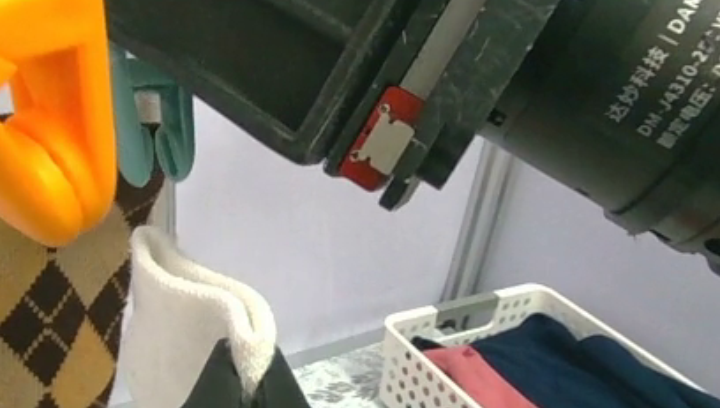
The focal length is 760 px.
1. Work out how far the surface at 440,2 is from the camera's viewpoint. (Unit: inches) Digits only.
5.7
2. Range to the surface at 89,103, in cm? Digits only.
8.8
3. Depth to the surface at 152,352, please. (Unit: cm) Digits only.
16.4
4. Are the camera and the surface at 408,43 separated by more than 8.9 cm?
Yes.
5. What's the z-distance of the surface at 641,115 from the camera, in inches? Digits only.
5.6
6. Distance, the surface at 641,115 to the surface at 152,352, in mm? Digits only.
110
